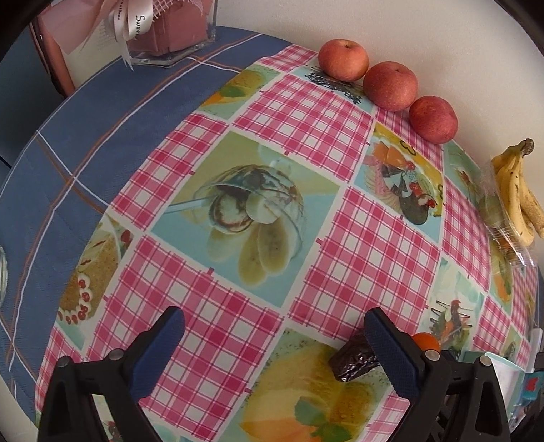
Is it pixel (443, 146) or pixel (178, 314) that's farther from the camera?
pixel (443, 146)
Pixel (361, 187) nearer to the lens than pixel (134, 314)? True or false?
false
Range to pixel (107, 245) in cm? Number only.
14.0
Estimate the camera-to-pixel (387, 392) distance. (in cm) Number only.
12.7
